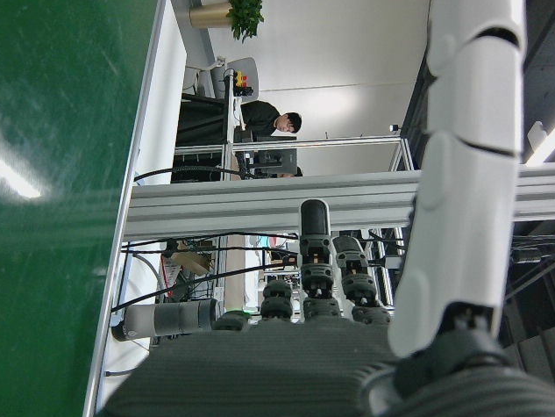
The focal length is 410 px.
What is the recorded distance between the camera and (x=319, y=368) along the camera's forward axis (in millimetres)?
91

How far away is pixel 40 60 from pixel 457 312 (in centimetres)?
23.1

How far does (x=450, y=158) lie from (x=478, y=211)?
0.47 inches

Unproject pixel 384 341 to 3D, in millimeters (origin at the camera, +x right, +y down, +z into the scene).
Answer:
(26, 33, 100)

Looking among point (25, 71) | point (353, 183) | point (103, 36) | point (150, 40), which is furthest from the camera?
point (353, 183)

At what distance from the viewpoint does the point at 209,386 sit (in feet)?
0.28

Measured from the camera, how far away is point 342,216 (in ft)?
1.49

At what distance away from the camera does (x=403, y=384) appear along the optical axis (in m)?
0.08

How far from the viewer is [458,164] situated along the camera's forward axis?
7.9 centimetres

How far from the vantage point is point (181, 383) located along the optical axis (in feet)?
0.29

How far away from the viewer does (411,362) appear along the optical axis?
0.267ft

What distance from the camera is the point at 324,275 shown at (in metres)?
0.20

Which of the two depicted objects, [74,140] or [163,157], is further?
[163,157]

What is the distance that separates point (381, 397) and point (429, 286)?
0.081 ft

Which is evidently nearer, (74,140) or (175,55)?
(74,140)

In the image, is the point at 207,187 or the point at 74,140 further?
the point at 207,187

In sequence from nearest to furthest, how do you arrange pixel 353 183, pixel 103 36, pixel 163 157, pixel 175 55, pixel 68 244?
pixel 68 244 < pixel 103 36 < pixel 353 183 < pixel 163 157 < pixel 175 55

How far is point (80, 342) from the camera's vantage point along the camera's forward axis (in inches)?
9.34

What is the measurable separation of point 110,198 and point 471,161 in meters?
0.26

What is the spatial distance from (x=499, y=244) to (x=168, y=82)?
4.746 feet

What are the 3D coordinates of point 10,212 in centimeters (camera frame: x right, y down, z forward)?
(-12.1, 0.2, 18.4)

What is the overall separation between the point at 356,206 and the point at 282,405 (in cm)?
38.4

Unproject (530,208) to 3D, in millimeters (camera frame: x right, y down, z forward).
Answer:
(279, 0, 448)
